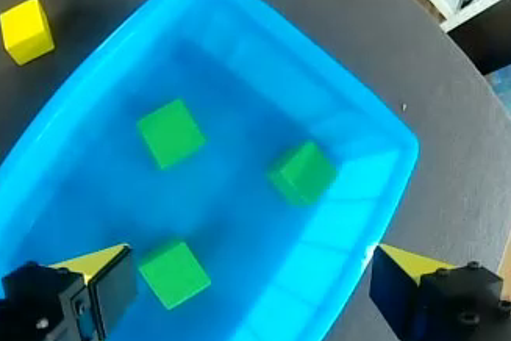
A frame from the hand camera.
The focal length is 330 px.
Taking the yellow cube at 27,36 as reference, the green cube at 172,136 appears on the right side in the photo.
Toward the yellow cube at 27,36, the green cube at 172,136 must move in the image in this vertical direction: up.
